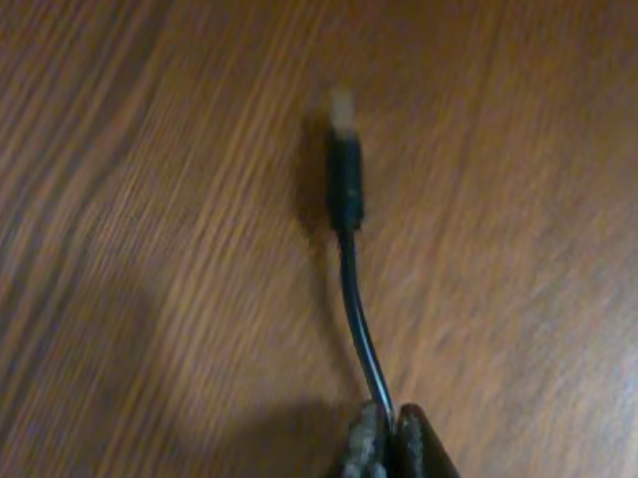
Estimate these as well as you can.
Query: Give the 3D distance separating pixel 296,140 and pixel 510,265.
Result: 5.9 centimeters
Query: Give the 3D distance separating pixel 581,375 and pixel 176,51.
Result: 12.9 centimeters
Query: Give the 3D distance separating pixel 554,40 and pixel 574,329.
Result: 7.2 centimeters
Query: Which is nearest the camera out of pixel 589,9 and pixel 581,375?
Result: pixel 581,375
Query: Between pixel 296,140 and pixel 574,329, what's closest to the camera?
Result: pixel 574,329
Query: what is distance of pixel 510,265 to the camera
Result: 11.2 centimeters
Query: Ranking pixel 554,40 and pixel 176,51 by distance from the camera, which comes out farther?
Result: pixel 176,51
